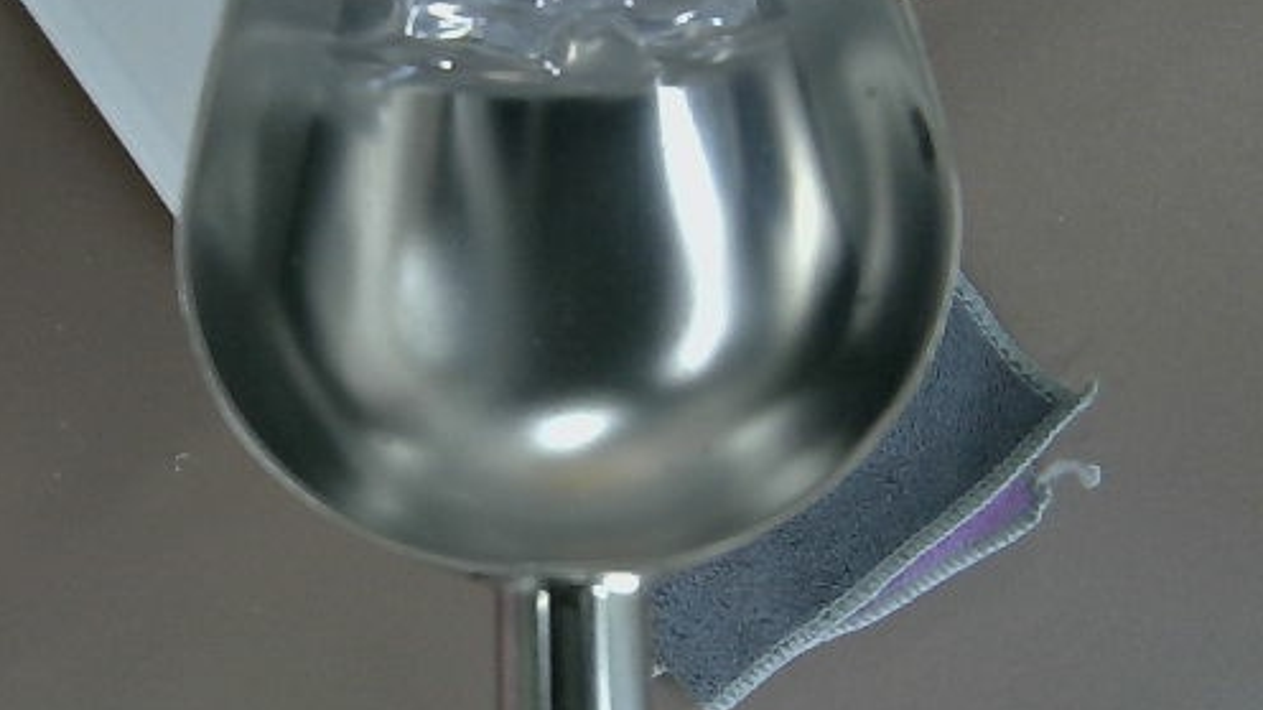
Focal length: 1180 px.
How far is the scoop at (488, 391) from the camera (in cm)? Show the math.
Physical size ≈ 8.8 cm
Endpoints: (220, 391), (907, 391)
Size in pixels = 907 - 220 = 687 px
Depth = focal length * physical size / size in pixels = 1180 * 8.8 / 687 = 15.1 cm
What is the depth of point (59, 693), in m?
0.327
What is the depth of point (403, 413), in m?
0.141
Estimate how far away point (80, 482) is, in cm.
32.0
